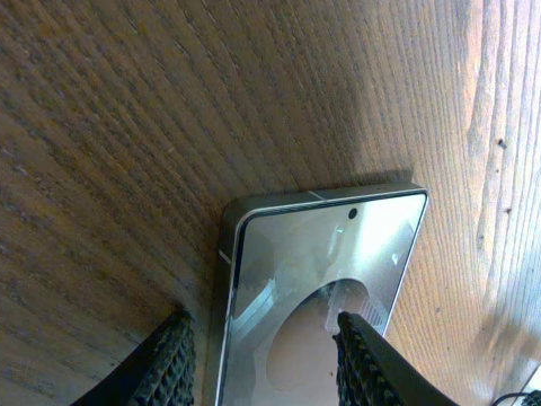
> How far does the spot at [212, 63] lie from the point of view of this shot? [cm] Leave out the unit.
7.5
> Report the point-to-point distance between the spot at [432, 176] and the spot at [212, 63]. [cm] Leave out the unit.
10.7
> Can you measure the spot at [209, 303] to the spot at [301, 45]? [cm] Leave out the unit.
7.0
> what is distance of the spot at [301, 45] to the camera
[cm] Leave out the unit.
8.6
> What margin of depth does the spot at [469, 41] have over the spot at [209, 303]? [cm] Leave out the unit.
2.7
